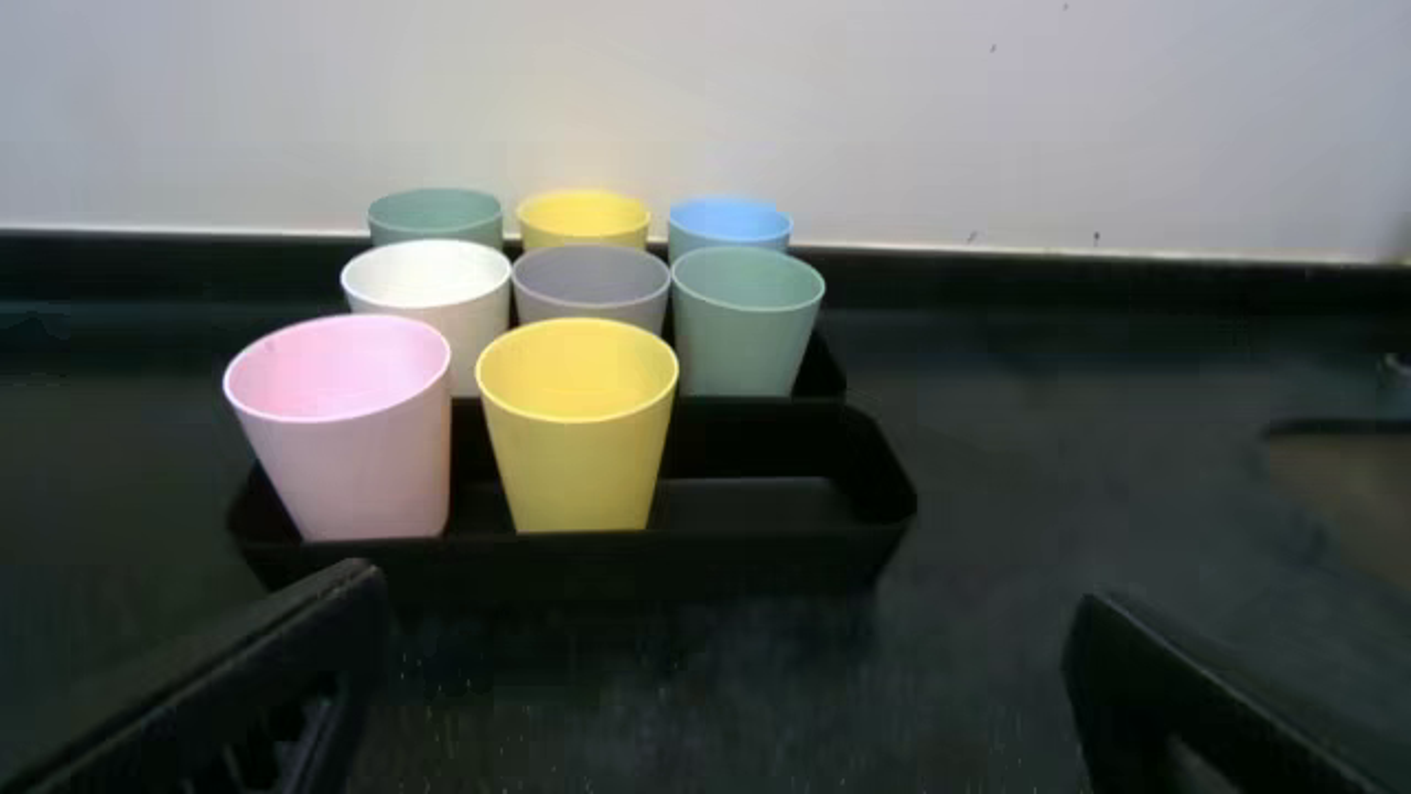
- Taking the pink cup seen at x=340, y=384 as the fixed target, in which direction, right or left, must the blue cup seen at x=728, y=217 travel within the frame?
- Left
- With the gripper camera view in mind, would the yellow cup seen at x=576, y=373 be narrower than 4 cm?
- No
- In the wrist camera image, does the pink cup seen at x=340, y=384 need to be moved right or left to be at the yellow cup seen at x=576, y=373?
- Right
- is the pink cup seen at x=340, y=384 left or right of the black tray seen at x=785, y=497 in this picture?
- Left
